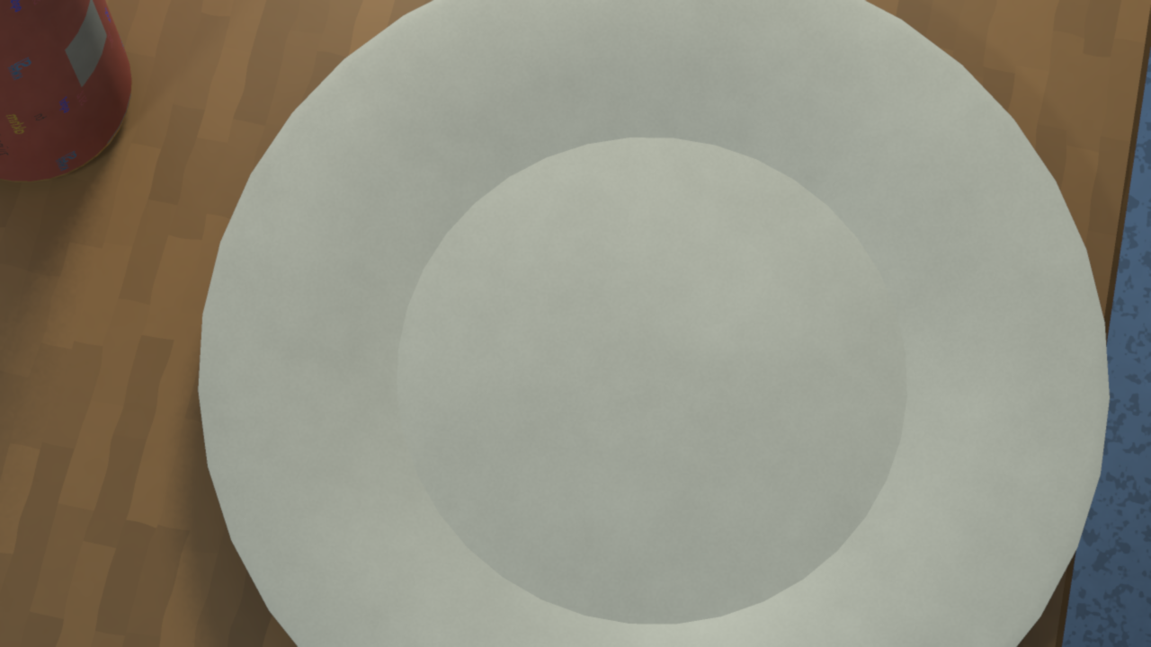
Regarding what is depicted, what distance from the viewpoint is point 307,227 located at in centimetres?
62.4

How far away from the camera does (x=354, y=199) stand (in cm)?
62.9

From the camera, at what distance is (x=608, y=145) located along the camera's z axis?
0.642 metres

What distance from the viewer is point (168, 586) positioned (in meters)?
0.608

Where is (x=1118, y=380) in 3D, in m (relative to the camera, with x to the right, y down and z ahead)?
(0.340, 0.036, 1.535)

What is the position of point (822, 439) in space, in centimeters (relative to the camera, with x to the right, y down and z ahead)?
(6.2, 2.9, 61.7)

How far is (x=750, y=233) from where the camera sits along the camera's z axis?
63.5cm

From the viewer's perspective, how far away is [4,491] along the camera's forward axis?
2.020 feet

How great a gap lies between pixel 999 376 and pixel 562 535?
4.59 inches

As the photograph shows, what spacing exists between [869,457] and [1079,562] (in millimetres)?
920

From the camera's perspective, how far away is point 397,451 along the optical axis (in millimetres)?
615

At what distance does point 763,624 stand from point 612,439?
0.060 metres

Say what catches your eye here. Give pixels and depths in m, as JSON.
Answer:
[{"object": "plate", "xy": [653, 339], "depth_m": 0.625}]

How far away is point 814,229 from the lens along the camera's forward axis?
635mm

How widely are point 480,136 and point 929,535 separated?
15.4 centimetres
